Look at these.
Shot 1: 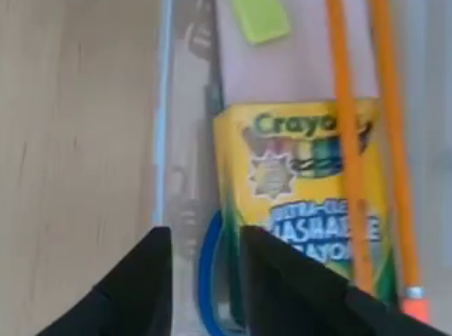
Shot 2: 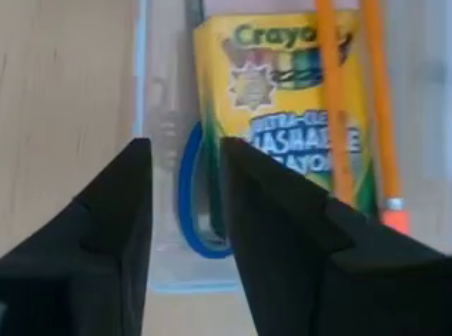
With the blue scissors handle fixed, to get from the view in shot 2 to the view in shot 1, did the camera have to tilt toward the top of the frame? yes
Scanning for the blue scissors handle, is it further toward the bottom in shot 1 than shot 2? yes
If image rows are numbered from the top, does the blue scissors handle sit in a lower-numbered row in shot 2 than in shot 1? yes
